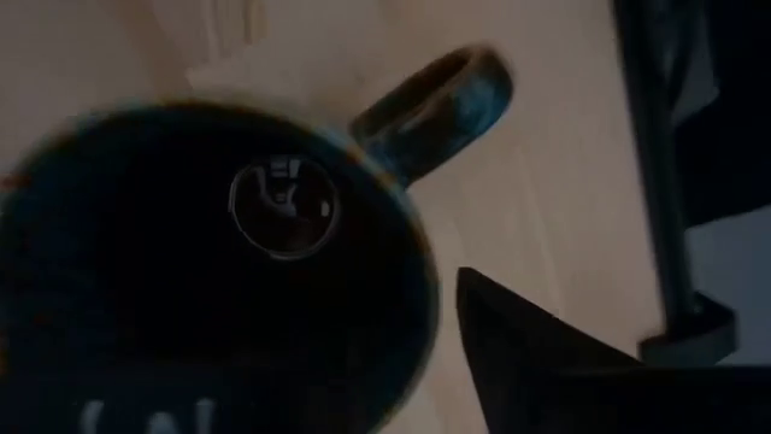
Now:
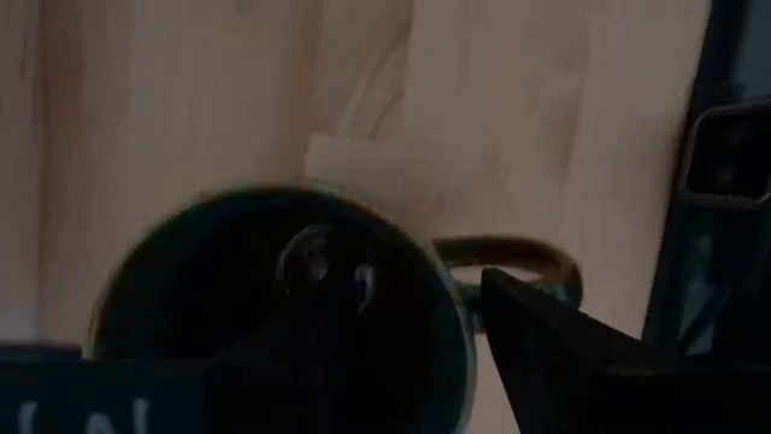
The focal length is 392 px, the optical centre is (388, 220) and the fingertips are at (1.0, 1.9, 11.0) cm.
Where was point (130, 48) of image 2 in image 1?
out of view
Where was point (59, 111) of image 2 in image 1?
out of view
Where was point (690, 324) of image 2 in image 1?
[674, 62]
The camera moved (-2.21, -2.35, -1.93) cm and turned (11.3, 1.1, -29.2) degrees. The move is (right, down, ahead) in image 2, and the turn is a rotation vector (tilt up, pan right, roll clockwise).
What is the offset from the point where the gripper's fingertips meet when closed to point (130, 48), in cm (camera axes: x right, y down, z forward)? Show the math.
In image 1: out of view, so can't triangulate
Depth by eye ≈ 19.6 cm
Right of the camera ≈ -13.1 cm
Down from the camera ≈ -8.7 cm
Offset = (right, down, depth) - fingertips = (-13.1, -8.7, 19.6) - (1.0, 1.9, 11.0) = (-14.1, -10.6, 8.6) cm
Between the fingers? no
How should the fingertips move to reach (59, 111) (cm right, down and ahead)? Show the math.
In image 1: out of view, so can't triangulate
Depth by eye ≈ 20.0 cm
Right of the camera ≈ -17.0 cm
Down from the camera ≈ -5.7 cm
Offset = (right, down, depth) - fingertips = (-17.0, -5.7, 20.0) - (1.0, 1.9, 11.0) = (-18.0, -7.6, 9.0) cm
Between the fingers? no
